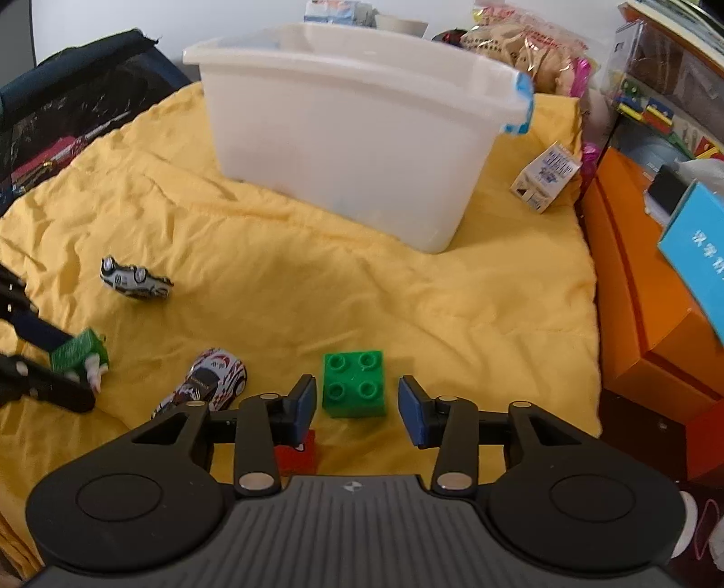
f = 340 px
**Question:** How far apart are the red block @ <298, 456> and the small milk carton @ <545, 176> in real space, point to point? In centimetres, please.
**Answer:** The distance is about 37.8 cm.

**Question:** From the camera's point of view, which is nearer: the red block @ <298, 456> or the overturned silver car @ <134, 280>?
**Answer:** Should be the red block.

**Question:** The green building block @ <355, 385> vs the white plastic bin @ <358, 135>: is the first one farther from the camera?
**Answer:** No.

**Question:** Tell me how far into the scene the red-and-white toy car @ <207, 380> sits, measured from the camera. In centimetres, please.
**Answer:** The camera is 16.1 cm from the red-and-white toy car @ <207, 380>.

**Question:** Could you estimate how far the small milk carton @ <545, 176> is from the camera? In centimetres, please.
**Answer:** Around 32.8 cm.

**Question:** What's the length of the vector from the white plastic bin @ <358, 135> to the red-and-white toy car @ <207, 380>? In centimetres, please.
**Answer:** The distance is about 18.1 cm.

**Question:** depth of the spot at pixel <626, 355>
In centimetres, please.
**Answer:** 19.7 cm or so.

